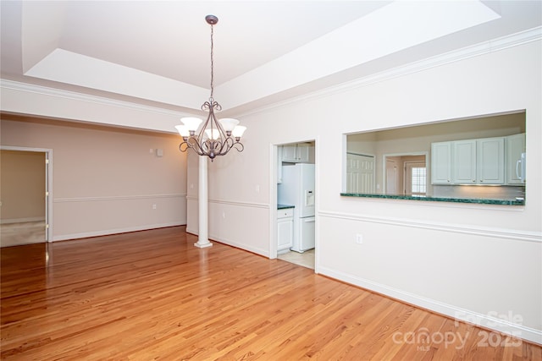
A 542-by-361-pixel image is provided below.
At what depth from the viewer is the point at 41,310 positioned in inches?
111

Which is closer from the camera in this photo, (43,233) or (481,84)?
(481,84)

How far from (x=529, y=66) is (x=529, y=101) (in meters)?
0.29

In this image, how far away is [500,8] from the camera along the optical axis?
2.01m

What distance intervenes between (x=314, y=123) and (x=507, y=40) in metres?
2.15

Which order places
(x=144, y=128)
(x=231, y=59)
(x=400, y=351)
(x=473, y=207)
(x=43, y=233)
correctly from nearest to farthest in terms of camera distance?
1. (x=400, y=351)
2. (x=473, y=207)
3. (x=231, y=59)
4. (x=144, y=128)
5. (x=43, y=233)

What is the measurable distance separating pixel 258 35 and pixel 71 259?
15.3ft

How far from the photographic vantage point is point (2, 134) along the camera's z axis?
5.19 meters

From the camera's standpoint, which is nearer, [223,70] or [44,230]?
[223,70]

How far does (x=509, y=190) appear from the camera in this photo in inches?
179

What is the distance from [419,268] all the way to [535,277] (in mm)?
906

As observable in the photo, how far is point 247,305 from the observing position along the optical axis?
2.96 meters

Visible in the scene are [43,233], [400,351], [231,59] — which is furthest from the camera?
[43,233]

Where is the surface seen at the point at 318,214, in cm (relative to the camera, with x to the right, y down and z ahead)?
(69, 49, 391)

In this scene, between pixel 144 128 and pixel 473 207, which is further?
pixel 144 128

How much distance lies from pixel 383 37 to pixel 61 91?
4371 mm

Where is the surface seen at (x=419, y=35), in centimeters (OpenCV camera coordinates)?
(136, -133, 248)

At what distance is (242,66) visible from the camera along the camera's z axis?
3898 mm

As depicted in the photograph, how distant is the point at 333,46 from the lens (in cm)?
308

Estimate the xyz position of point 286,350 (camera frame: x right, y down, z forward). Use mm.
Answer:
(127, 1380, 2197)

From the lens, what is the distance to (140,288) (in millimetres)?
3410

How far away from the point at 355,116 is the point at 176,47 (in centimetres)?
238

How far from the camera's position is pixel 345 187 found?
3.65 metres
